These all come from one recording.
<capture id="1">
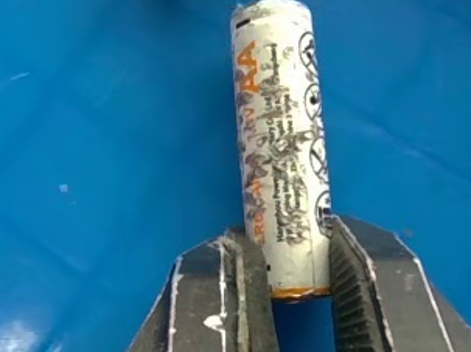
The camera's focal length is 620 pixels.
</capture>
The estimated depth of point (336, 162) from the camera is 11.6 centimeters.
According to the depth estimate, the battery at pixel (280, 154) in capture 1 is 9.8 centimeters from the camera.
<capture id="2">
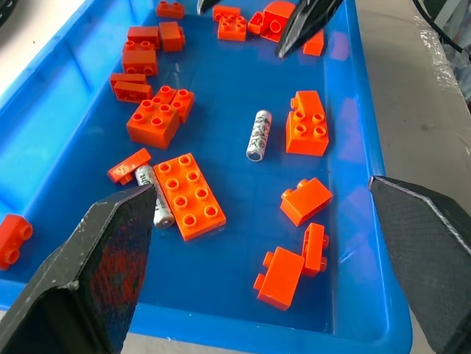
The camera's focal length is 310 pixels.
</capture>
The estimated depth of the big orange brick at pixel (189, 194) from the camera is 20.6 centimeters.
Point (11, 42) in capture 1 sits 11.7 centimeters from the camera.
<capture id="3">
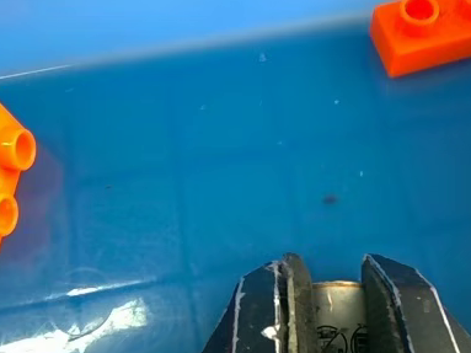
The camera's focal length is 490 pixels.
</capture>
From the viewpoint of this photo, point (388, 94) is 11.8 centimeters away.
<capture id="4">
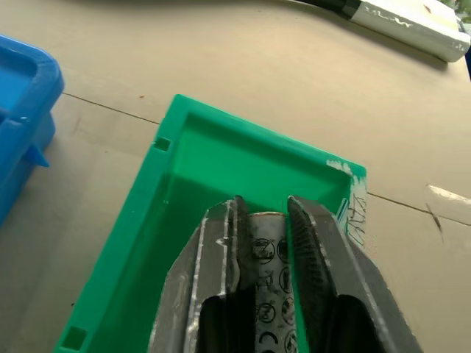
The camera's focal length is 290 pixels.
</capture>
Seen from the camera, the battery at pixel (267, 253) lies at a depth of 8.8 centimeters.
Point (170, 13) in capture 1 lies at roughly 11.9 centimeters from the camera.
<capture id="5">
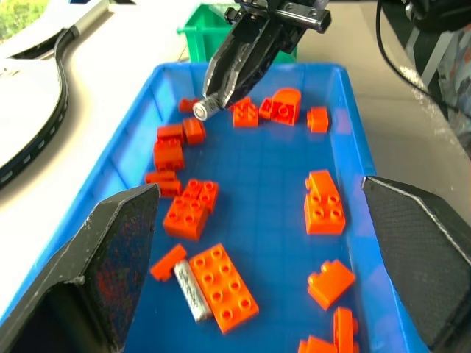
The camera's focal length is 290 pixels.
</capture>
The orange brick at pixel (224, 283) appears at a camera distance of 21.9 centimeters.
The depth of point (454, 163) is 31.1 centimeters.
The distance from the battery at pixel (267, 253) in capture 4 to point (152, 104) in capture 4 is 17.8 centimeters.
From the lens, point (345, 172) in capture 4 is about 15.8 centimeters away.
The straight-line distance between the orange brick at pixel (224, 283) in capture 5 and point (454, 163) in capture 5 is 27.8 centimeters.
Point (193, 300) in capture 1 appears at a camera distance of 7.3 centimeters.
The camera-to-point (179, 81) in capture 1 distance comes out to 11.6 centimeters.
